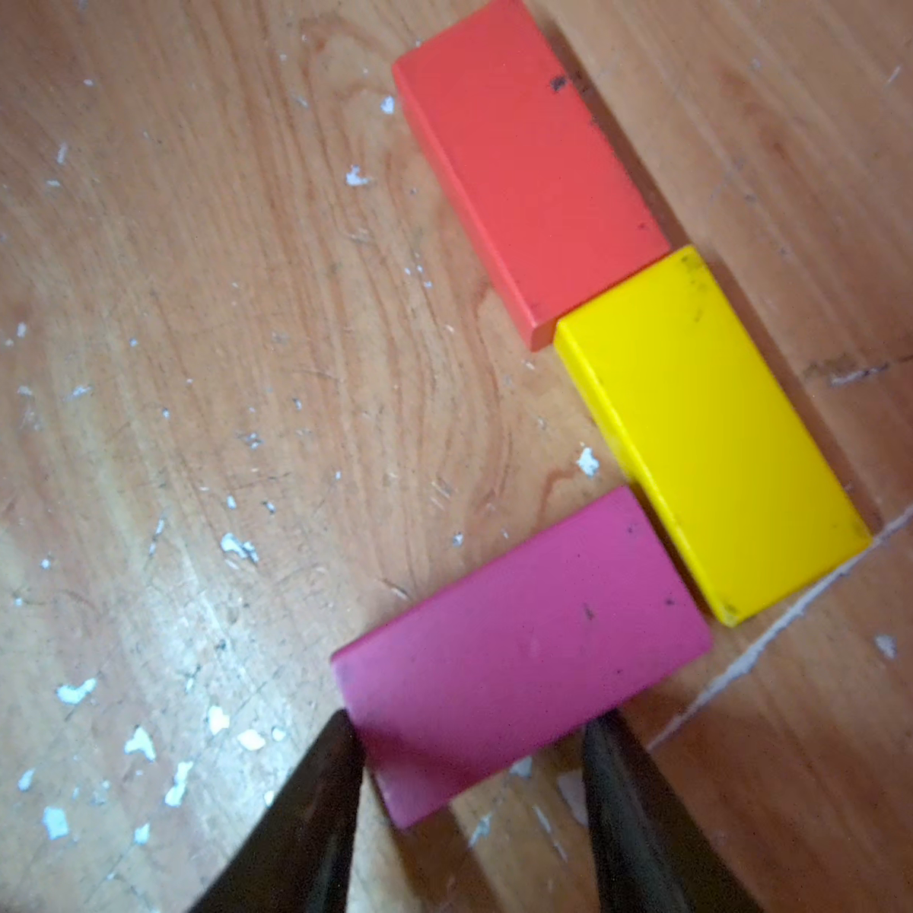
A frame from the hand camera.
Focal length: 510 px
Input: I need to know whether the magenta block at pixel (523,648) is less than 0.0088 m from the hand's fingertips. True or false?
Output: false
